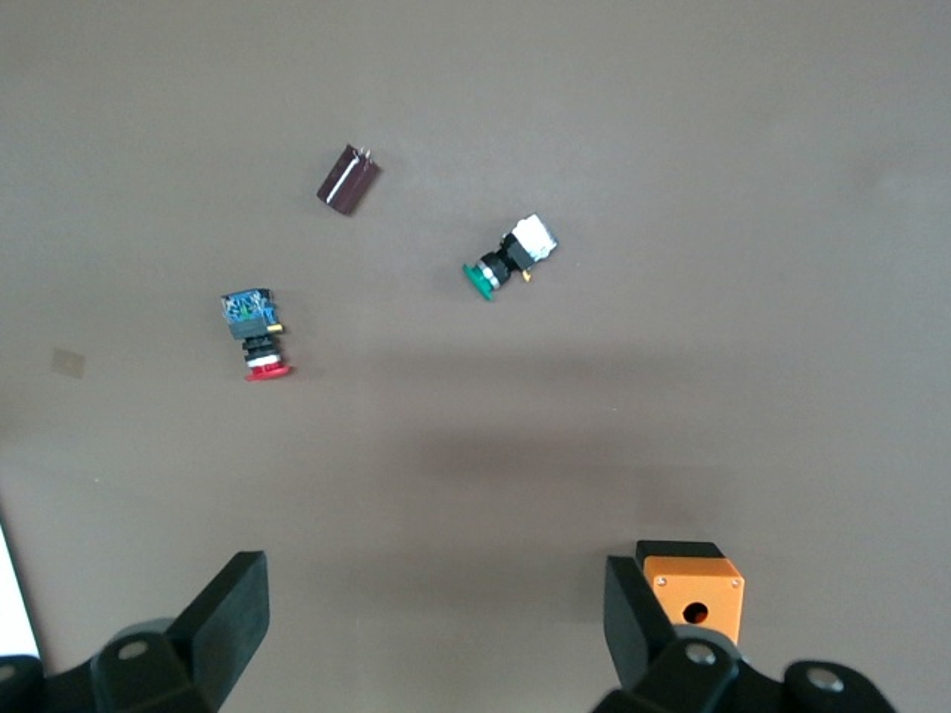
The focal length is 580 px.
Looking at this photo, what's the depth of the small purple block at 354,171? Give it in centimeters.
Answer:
47.7
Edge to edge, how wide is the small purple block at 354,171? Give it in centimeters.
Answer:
3.2
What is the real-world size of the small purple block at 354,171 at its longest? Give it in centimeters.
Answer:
5.3
